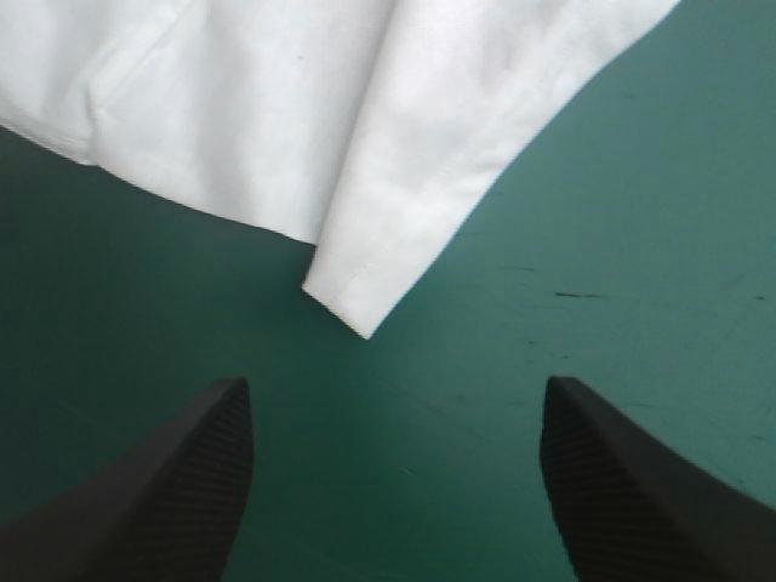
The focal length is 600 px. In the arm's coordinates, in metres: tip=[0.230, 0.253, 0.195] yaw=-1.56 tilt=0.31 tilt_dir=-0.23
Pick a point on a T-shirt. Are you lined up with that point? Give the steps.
T-shirt: pixel (363, 297)
Spot straight below the gripper: (368, 330)
Error right in the picture ≈ -0.003 m
Error up in the picture ≈ 0.013 m
Picture right, in the arm's axes = (cos(yaw), sin(yaw)) = (cos(-1.56), sin(-1.56)) = (0.011, -1.000)
Picture up, in the arm's axes = (-sin(yaw), cos(yaw)) = (1.000, 0.011)
Move = error right · picture right + error up · picture up = -0.003 · (0.011, -1.000) + 0.013 · (1.000, 0.011) = (0.013, 0.003) m
Target = tip + move = (0.230, 0.253) + (0.013, 0.003) = (0.243, 0.256) m
Length of the move = √(0.013² + 0.003²) = 0.013 m
Lined up (within 0.02 m)? 0.013 < 0.02, so yes
